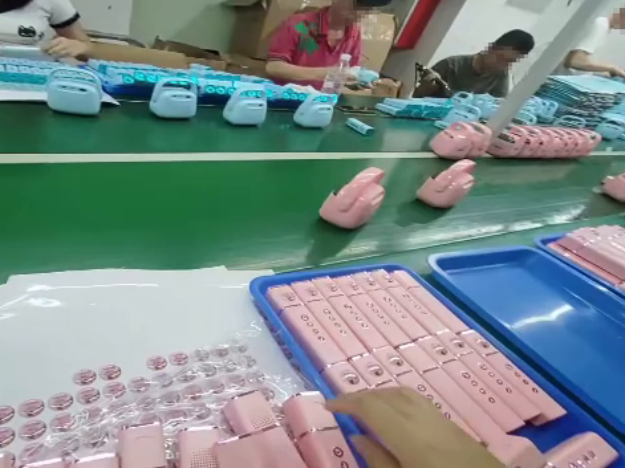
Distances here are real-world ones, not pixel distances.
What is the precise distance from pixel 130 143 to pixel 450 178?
77.3cm

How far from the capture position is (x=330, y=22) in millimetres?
1629

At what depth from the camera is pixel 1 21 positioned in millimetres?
1007

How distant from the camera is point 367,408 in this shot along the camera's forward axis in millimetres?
270

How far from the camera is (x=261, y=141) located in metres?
1.219

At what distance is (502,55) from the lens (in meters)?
2.326

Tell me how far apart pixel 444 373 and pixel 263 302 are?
199 mm

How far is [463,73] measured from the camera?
2.452m

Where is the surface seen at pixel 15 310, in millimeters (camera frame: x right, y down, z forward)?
(-281, 97, 349)

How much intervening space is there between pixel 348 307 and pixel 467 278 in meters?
0.319

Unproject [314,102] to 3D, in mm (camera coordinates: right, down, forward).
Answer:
(-2, -493, 1171)

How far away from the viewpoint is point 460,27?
3253 millimetres

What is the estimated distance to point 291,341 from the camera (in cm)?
40.3

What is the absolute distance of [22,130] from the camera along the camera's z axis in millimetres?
872

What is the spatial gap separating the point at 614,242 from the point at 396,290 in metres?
0.533

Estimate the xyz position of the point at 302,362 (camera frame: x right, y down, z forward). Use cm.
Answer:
(-1.2, 15.8, 39.2)
